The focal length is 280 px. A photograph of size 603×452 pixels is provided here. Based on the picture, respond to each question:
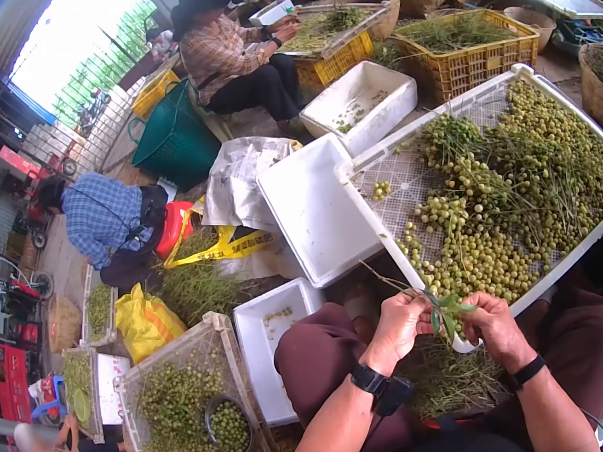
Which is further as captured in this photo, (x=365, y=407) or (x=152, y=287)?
(x=152, y=287)

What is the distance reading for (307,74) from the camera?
1444 millimetres

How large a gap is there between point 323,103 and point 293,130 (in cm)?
23.2

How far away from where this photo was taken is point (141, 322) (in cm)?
100.3

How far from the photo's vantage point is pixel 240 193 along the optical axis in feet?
3.471

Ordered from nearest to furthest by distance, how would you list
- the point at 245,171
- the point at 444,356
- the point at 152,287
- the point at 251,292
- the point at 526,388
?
the point at 526,388 → the point at 444,356 → the point at 245,171 → the point at 251,292 → the point at 152,287

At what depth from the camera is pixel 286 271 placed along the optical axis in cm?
112.6

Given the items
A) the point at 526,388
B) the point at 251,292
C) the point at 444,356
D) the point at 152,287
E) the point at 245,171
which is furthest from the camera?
the point at 152,287

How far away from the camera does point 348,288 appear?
987 mm

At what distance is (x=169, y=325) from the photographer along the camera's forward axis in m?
1.085

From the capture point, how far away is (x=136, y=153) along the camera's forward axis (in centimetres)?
145.1

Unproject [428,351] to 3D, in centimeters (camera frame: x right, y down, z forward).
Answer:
(38.4, 38.6, 74.4)

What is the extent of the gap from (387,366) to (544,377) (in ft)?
0.845

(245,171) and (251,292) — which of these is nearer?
(245,171)

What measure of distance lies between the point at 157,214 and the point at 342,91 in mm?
1038

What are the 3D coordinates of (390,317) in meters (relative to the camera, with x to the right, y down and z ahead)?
(0.135, 0.141, 0.405)

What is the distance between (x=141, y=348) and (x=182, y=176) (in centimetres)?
105.0

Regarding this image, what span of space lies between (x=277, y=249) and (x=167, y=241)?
56.2cm

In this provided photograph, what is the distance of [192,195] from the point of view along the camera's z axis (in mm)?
1726

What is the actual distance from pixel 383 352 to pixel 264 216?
83.1 centimetres

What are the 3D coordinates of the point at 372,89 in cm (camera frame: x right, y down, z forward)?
(32.4, -69.3, 126.2)

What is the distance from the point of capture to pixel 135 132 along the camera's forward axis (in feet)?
10.371

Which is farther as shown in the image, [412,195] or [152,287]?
[152,287]
